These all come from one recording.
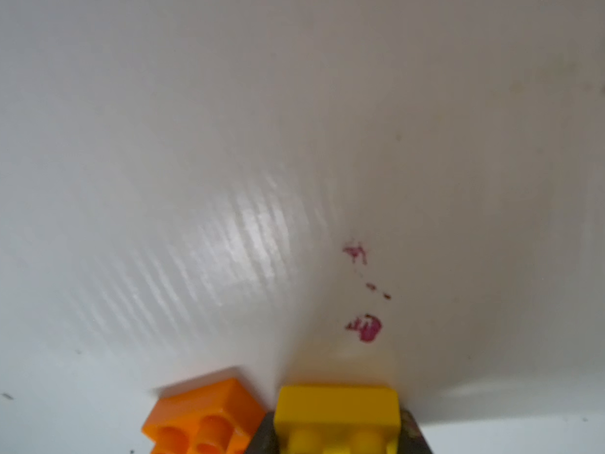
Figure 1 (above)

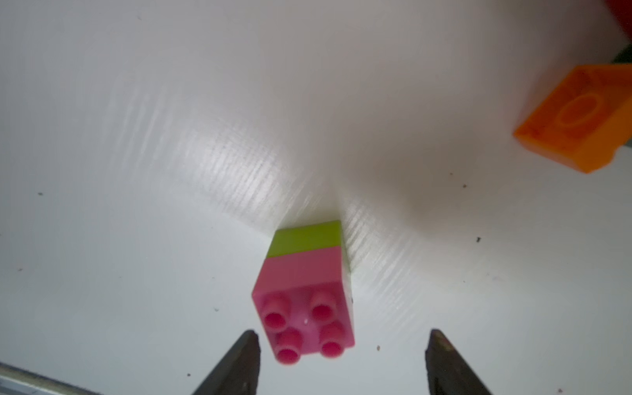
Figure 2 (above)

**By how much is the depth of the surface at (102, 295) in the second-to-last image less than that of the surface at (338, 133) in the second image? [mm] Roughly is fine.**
25

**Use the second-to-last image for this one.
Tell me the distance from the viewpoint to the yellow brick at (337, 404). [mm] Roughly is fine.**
86

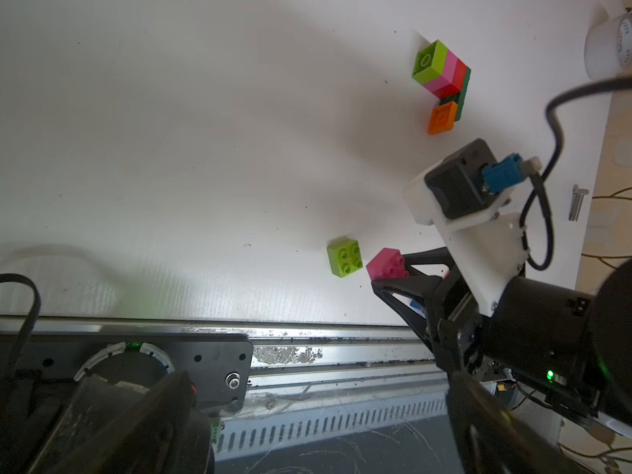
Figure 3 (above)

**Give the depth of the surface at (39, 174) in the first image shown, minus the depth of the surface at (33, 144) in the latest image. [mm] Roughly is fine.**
-114

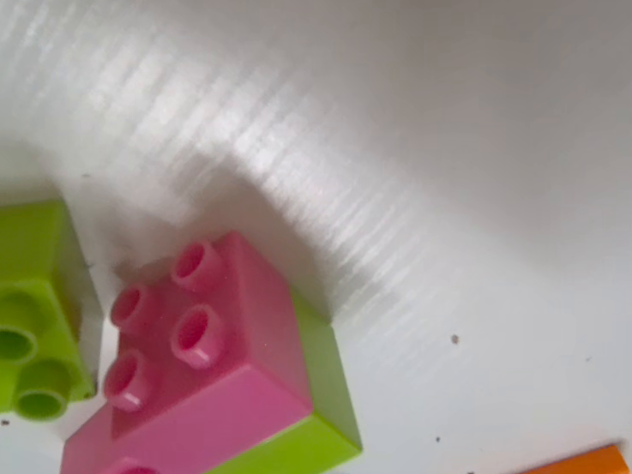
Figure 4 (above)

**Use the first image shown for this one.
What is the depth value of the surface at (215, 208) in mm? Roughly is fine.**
70

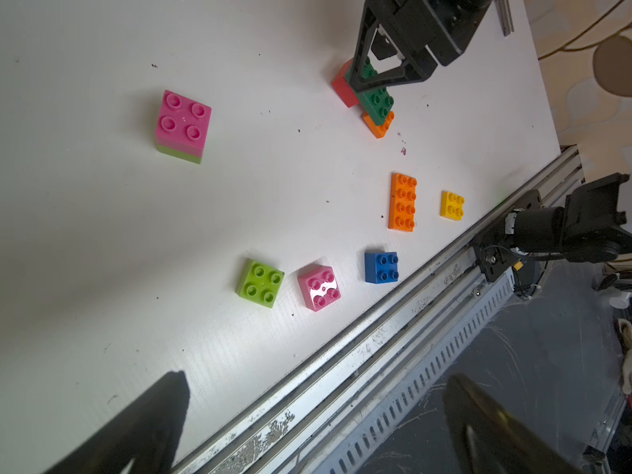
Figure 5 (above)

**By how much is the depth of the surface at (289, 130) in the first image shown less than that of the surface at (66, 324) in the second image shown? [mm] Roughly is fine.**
91

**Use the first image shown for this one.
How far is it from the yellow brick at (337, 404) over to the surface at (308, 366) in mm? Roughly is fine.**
13

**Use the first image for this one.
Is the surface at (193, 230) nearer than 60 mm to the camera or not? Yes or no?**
No

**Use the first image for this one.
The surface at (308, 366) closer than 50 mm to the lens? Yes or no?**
No

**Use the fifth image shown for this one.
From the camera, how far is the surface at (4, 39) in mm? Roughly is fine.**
173

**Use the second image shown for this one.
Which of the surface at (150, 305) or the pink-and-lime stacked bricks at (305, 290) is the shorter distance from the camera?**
pink-and-lime stacked bricks at (305, 290)

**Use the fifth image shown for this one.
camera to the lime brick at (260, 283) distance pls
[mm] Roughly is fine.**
228

